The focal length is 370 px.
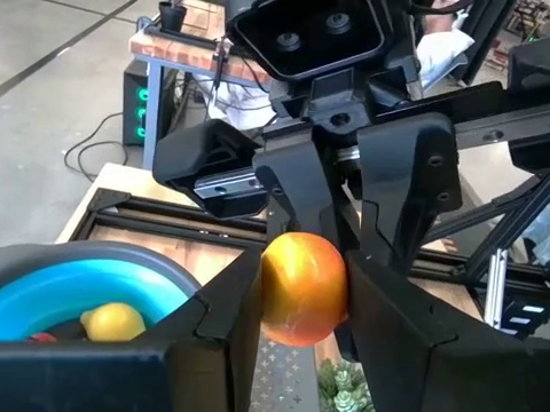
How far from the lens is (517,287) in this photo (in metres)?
0.772

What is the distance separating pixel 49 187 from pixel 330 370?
1.920 m

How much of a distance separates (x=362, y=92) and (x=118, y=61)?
143.56 inches

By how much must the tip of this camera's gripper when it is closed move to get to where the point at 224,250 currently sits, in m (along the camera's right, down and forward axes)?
(-0.100, 0.059, 0.553)

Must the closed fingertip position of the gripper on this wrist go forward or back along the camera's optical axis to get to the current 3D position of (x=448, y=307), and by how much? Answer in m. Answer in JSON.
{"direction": "back", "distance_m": 0.038}

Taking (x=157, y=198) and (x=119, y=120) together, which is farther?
(x=119, y=120)

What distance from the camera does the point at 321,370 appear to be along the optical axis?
411 mm

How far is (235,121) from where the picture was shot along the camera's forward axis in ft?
7.444

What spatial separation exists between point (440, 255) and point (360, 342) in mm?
770

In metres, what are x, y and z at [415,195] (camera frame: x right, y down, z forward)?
(0.051, -0.004, 0.135)

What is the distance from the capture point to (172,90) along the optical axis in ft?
7.328

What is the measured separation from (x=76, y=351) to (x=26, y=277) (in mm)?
329

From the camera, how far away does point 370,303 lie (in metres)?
0.085

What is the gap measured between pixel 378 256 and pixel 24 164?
2.307 m

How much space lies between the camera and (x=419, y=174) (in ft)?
0.438

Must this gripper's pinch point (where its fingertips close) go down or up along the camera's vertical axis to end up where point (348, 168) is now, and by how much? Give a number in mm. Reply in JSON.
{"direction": "up", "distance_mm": 36}

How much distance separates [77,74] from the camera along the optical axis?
9.389 feet

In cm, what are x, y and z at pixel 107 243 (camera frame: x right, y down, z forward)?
(-15.3, 3.4, 33.5)

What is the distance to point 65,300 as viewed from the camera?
1.074 ft

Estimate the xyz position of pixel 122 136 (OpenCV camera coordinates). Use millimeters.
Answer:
(-986, -447, 2378)

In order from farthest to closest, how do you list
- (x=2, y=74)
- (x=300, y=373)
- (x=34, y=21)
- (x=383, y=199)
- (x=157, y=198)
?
(x=34, y=21)
(x=2, y=74)
(x=157, y=198)
(x=300, y=373)
(x=383, y=199)

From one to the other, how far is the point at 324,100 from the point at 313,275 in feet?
0.246

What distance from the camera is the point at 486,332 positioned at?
0.062 m

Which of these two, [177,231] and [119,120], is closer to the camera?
[177,231]

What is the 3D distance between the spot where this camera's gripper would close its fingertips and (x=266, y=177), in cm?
5.4

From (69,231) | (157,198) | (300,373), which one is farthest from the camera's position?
(157,198)
